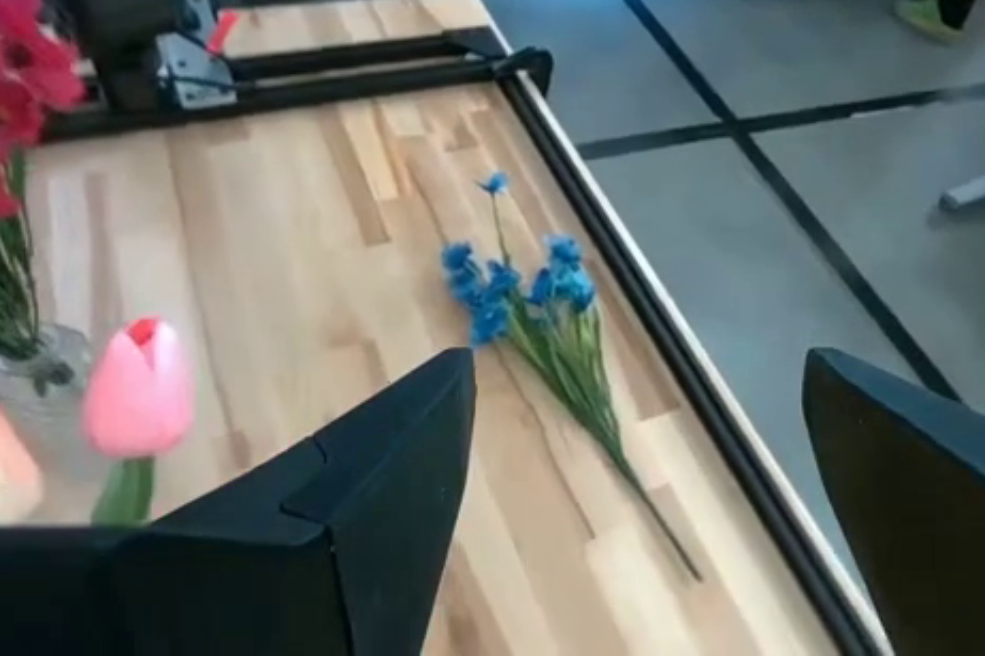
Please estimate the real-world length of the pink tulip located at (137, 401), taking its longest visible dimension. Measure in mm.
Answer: 43 mm
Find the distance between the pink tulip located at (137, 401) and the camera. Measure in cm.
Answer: 21.2 cm
